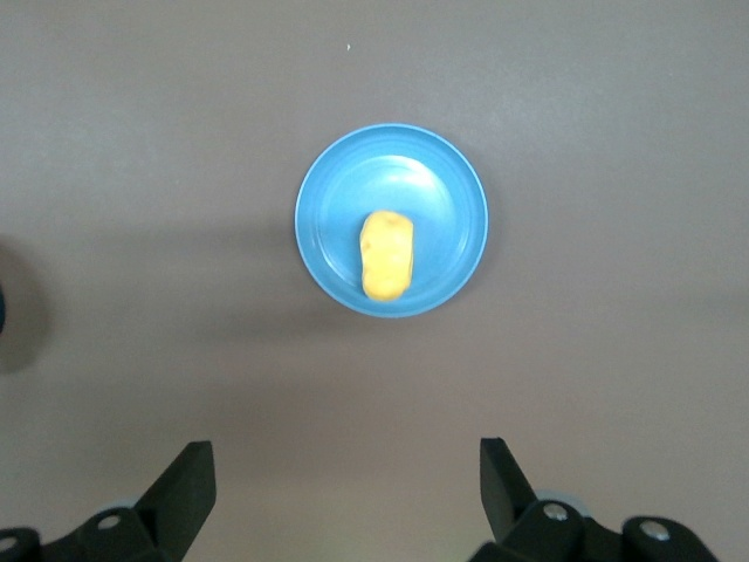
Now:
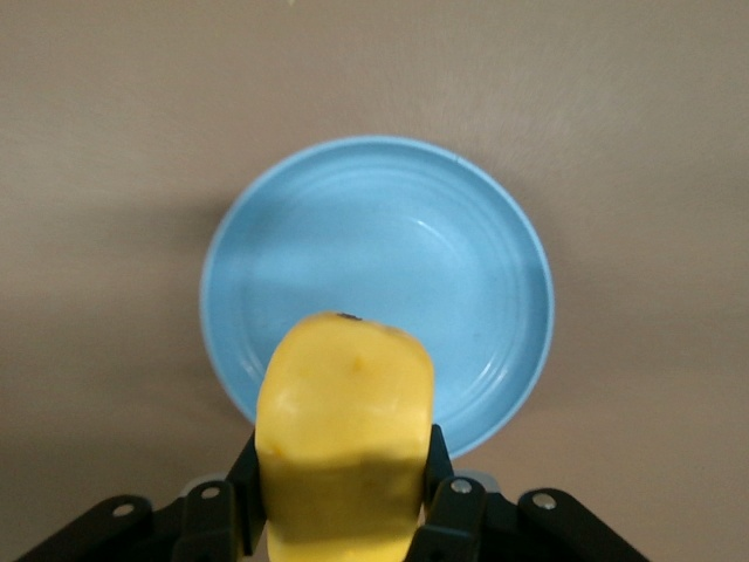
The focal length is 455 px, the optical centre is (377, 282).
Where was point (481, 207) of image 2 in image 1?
[449, 163]
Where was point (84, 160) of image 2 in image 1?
[228, 134]
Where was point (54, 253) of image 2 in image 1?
[206, 188]
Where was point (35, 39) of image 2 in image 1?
[208, 68]
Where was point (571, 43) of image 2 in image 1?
[499, 75]
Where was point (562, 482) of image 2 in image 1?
[498, 332]
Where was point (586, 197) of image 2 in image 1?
[509, 159]
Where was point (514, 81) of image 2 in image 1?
[469, 95]
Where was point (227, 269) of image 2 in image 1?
[309, 196]
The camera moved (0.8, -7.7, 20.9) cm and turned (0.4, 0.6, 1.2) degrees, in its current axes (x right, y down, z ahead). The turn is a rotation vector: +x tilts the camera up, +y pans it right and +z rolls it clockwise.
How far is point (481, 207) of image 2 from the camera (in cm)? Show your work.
In image 1: (449, 163)
Lens distortion: small
Corrected for the turn = (449, 163) rotated by (-0.4, -0.6, -1.2) degrees = (442, 165)
Shift in y = 165 − 207 = -42 px
Pixels from centre = 165 − 282 = -117 px
Depth = (focal length × move down − pixels from centre × move ahead) ÷ shift = (455 × (-7.7) − (-117) × 20.9) ÷ (-42) = (-3503.5 − (-2445.3)) ÷ (-42) = -1058.2 ÷ (-42) = 25.2 cm
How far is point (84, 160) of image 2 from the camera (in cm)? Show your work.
In image 1: (228, 134)
Lens distortion: small
Corrected for the turn = (228, 134) rotated by (-0.4, -0.6, -1.2) degrees = (220, 140)
Shift in x = 220 − 84 = 136 px
Pixels from centre = 220 − 377 = -157 px
Depth = (focal length × move right − pixels from centre × move ahead) ÷ shift = (455 × 0.8 − (-157) × 20.9) ÷ 136 = (364 − (-3281.3)) ÷ 136 = 3645.3 ÷ 136 = 26.8 cm
